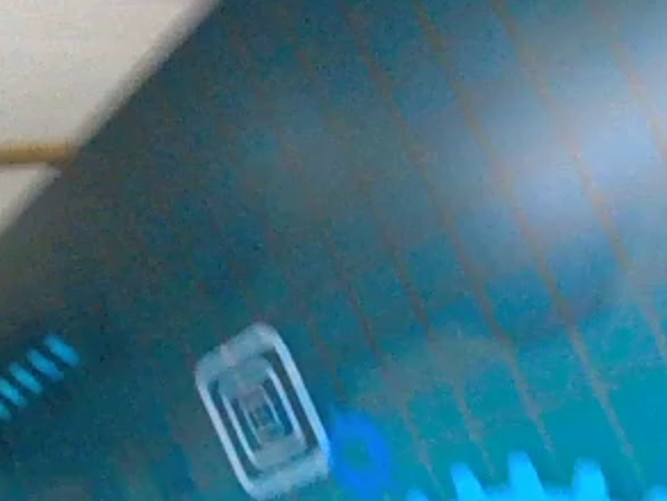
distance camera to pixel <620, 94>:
36.6 cm
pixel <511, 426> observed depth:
42.6 cm
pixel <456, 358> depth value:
44.1 cm
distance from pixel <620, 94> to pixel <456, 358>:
15.1 cm
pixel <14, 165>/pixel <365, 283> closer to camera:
pixel <365, 283>
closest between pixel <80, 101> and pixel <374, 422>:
pixel <374, 422>
